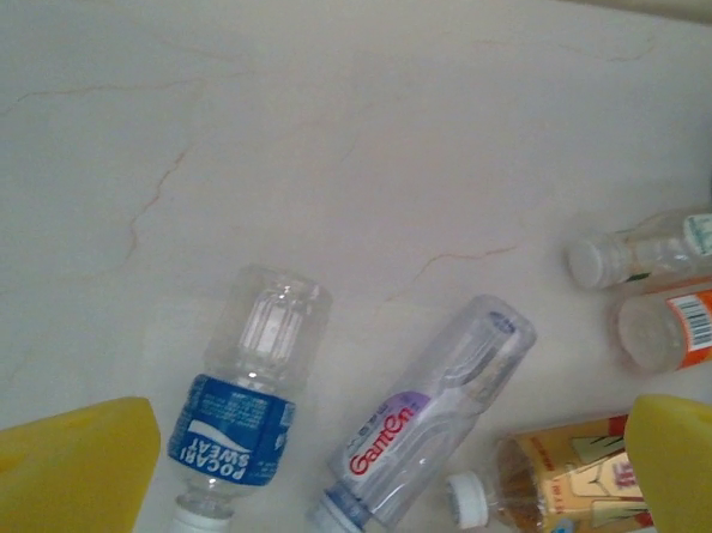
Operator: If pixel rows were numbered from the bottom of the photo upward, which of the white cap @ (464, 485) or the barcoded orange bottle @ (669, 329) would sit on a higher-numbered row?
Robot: The barcoded orange bottle.
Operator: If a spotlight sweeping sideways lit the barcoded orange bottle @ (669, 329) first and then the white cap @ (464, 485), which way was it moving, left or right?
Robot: Left.
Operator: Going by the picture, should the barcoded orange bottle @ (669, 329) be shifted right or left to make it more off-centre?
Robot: Right.
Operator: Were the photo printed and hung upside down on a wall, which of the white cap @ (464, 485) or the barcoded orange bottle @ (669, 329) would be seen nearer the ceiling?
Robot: The white cap.
